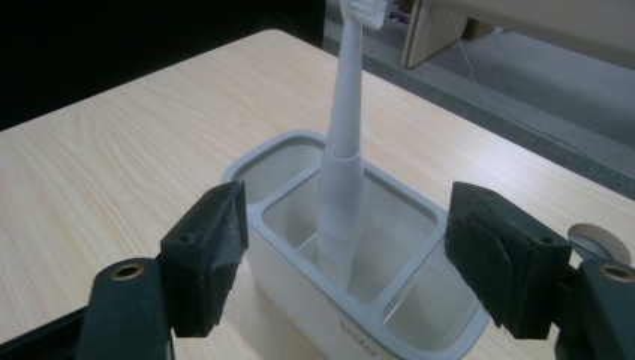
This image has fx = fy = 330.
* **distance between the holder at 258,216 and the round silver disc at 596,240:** 12.8 inches
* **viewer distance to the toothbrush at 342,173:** 5.9 inches
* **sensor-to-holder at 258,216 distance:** 6.6 inches
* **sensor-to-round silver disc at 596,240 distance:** 12.0 inches
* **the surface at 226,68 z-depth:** 18.7 inches
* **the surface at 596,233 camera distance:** 11.9 inches
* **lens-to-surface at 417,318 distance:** 7.8 inches
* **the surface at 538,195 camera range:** 12.8 inches
